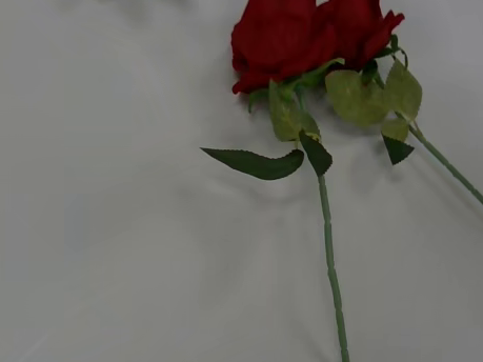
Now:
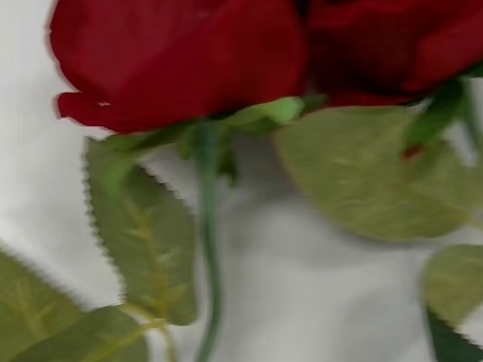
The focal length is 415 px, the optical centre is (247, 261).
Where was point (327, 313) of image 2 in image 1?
[344, 165]
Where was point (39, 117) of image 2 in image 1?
[205, 95]
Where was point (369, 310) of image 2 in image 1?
[360, 163]
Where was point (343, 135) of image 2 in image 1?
[341, 81]
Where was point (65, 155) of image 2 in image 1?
[220, 110]
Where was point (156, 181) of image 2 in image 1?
[290, 97]
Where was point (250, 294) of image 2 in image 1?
hidden
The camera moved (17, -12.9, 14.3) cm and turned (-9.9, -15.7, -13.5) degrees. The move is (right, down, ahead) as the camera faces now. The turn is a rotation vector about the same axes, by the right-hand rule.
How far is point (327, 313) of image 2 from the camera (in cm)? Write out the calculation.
Same point in image 1: (344, 165)
Lens distortion: small
With the camera's turn undone = (344, 165) rotated by (9.9, 15.7, 13.5) degrees = (519, 114)
Disparity in y = 114 - 313 = -199 px
Pixels from centre = 114 - 261 = -147 px
Depth = (focal length · move down - pixels from centre · move ahead) / disparity = (415 · (-12.9) - (-147) · 14.3) / (-199) = (-5353.5 - (-2102.1)) / (-199) = -3251.4 / (-199) = 16.3 cm
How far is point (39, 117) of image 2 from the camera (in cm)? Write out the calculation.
Same point in image 1: (205, 95)
Lens distortion: small
With the camera's turn undone = (205, 95) rotated by (9.9, 15.7, 13.5) degrees = (375, 8)
Disparity in x = 375 - 39 = 336 px
Pixels from centre = 375 - 247 = 128 px
Depth = (focal length · move right - pixels from centre · move ahead) / disparity = (415 · 17 - 128 · 14.3) / 336 = (7055 - 1830.4) / 336 = 5224.6 / 336 = 15.5 cm
